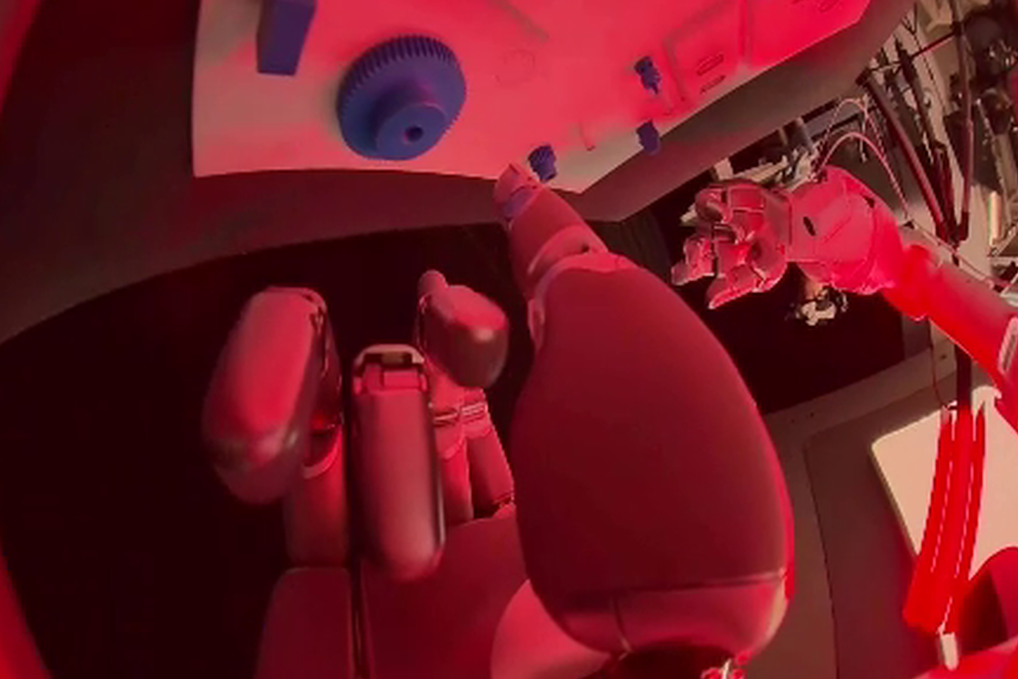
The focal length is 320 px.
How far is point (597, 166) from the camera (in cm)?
33.5
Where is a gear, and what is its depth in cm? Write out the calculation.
Position in the image: (399, 95)
Opposite edges: (401, 38), (401, 159)
Size in pixels = 159 - 38 = 121 px
Actual size ≈ 4.4 cm
Distance = focal length · actual size / size in pixels = 320 · 4.4 / 121 = 11.6 cm
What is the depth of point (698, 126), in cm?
32.9
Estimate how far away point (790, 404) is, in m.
2.213
